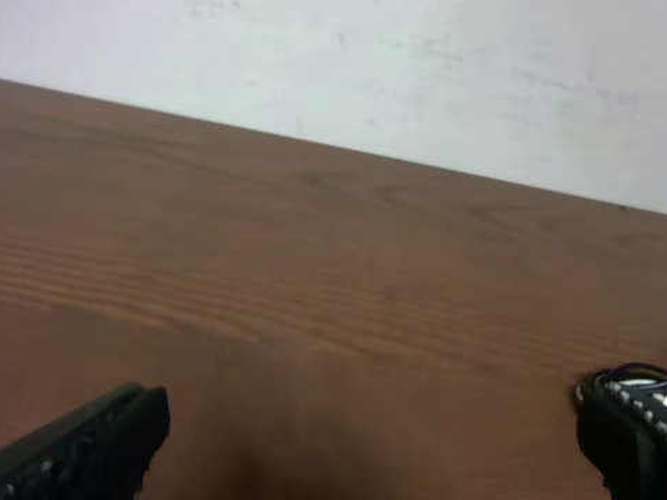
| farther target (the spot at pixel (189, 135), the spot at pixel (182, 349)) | The spot at pixel (189, 135) |
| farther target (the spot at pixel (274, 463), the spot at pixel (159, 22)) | The spot at pixel (159, 22) |
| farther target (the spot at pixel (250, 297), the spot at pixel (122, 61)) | The spot at pixel (122, 61) |
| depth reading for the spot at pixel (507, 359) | 341 millimeters |
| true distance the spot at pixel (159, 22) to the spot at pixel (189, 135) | 130 millimeters |
